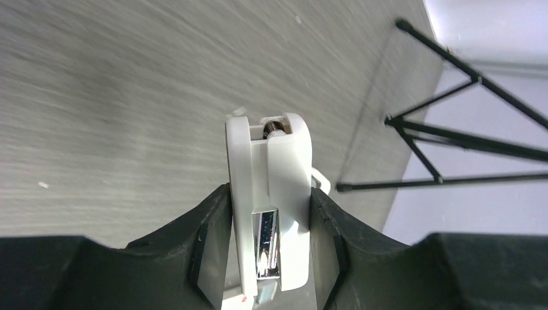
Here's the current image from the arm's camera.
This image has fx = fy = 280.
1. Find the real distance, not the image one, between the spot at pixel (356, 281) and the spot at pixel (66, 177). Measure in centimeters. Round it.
20 centimeters
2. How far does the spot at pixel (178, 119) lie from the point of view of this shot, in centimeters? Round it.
23 centimeters
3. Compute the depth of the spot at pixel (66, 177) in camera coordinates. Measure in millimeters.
183 millimeters
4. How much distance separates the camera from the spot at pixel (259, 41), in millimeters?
267 millimeters
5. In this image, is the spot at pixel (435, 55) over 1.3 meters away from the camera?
no
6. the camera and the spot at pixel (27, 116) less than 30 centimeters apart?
yes
